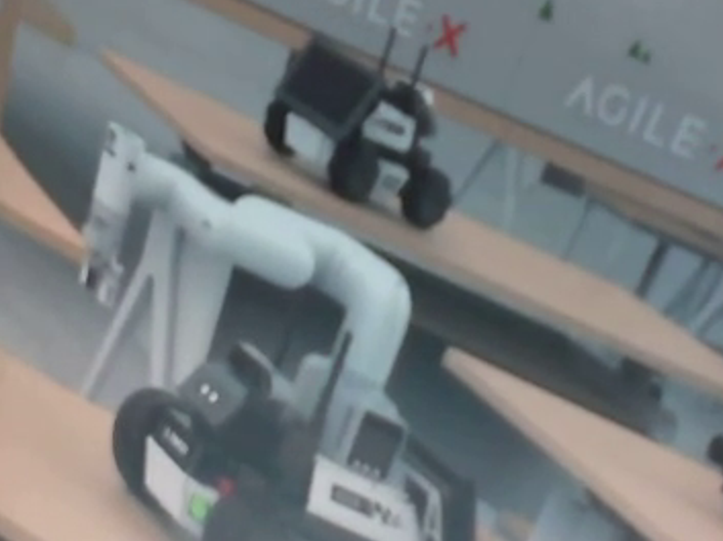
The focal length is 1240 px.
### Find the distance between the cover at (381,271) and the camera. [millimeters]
161 millimeters

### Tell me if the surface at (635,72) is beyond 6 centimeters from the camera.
yes

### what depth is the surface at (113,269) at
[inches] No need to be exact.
7 inches

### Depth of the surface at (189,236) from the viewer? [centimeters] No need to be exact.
18 centimeters

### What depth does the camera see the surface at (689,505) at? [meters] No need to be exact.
0.14 meters

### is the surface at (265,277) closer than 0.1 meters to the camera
no

